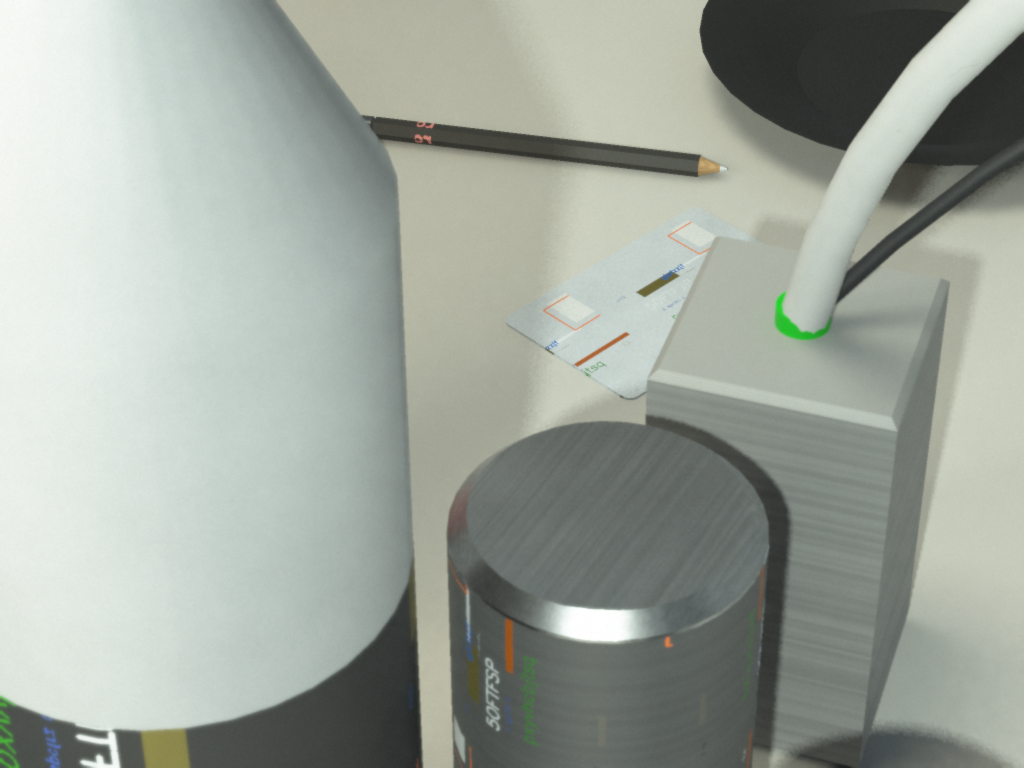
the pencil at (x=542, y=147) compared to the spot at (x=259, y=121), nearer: the spot at (x=259, y=121)
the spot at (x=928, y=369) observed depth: 0.59 meters
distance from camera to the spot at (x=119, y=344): 0.38 meters
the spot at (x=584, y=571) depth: 0.51 meters
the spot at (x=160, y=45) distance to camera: 0.37 meters
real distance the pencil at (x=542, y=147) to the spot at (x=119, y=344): 0.46 meters
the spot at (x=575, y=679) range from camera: 0.50 meters
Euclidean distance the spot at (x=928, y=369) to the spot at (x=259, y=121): 0.25 meters
